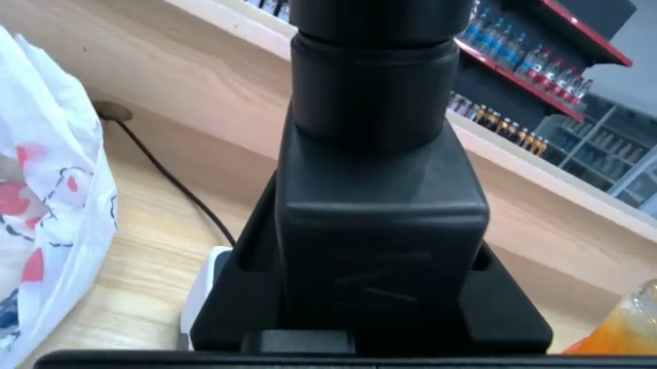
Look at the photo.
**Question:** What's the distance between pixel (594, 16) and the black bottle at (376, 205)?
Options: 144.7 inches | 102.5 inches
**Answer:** 102.5 inches

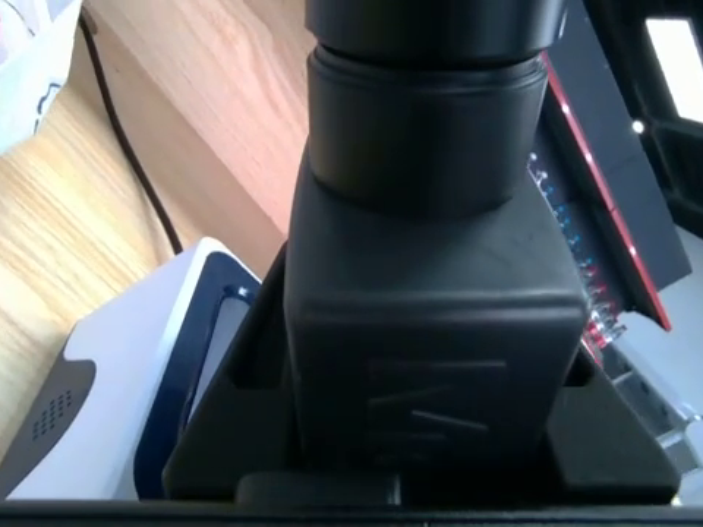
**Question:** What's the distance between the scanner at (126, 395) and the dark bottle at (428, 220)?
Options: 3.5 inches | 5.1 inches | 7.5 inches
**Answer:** 3.5 inches

